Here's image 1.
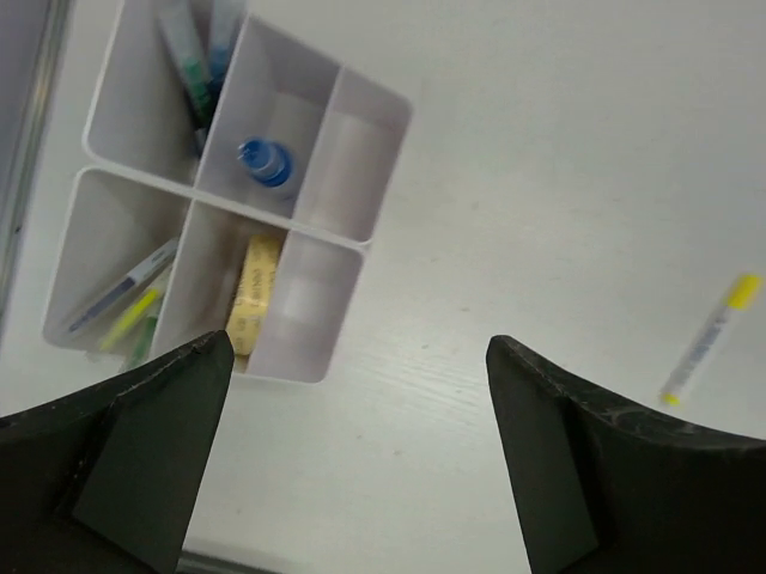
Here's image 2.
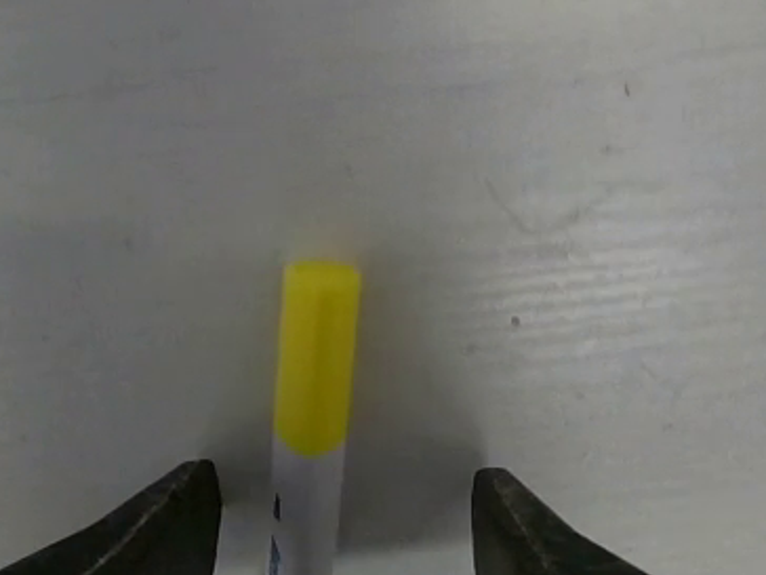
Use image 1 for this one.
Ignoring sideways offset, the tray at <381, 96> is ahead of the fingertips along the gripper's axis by 19 centimetres.
